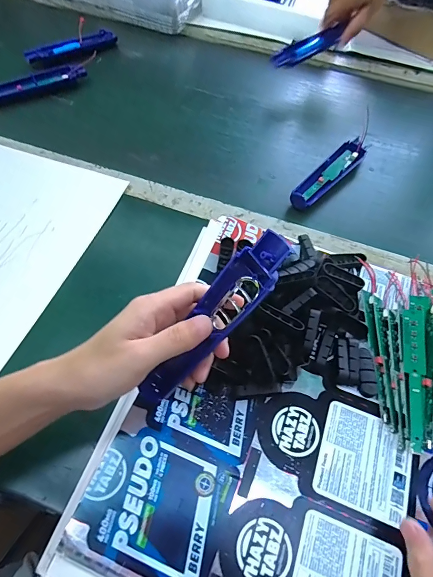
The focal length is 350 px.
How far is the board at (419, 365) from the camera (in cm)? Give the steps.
Endpoints: (418, 296), (417, 452)
Real size ≈ 15.7 cm
Apparent size = √((418 − 417)² + (452 − 296)²) = 156 px
Distance from the camera = focal length × real size / apparent size = 350 × 15.7 / 156 = 35.2 cm
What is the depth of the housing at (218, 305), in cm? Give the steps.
Endpoints: (281, 236), (151, 401)
Real size ≈ 16.8 cm
Apparent size = √((281 − 151)² + (401 − 236)²) = 210 px
Distance from the camera = focal length × real size / apparent size = 350 × 16.8 / 210 = 28.0 cm
